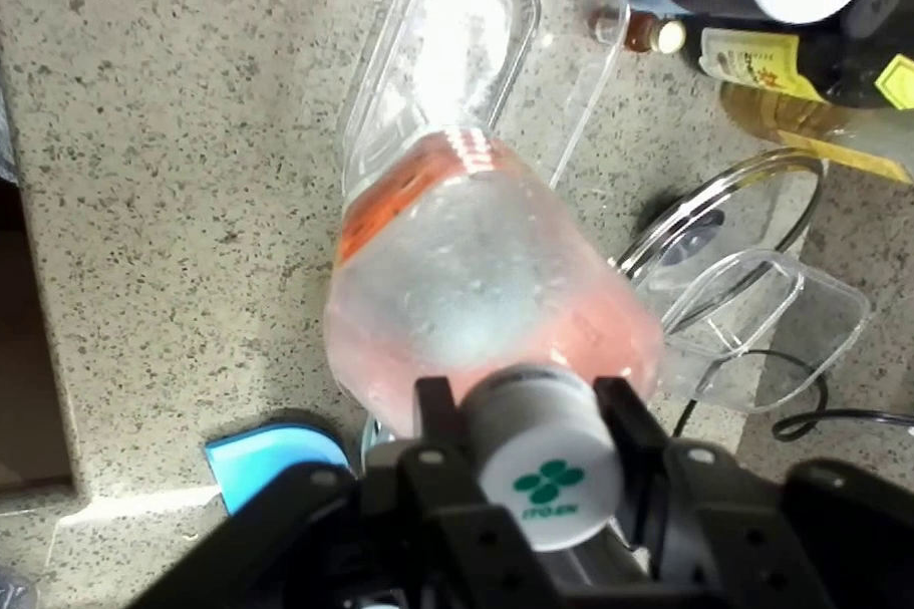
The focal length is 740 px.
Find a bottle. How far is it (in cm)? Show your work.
Pixel: (477, 290)
Endpoints: (374, 416), (576, 225)
Apparent size = √((576 − 374)² + (416 − 225)²) = 278 px
Physical size ≈ 7.4 cm
Depth = focal length × physical size / apparent size = 740 × 7.4 / 278 = 19.7 cm
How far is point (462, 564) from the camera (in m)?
0.09
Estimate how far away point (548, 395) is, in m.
0.14
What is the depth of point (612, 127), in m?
0.54
